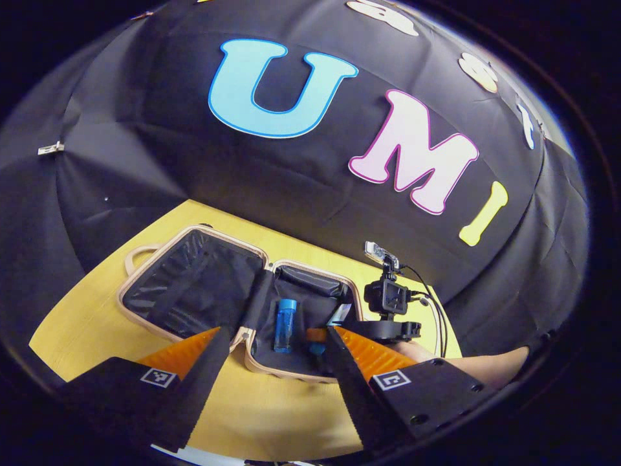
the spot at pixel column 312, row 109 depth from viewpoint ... 41.0 centimetres
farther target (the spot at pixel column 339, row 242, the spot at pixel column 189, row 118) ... the spot at pixel column 339, row 242
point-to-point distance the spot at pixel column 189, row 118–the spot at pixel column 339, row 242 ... 63.9 centimetres
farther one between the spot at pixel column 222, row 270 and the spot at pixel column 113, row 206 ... the spot at pixel column 113, row 206
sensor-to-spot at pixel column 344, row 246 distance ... 70.4 centimetres
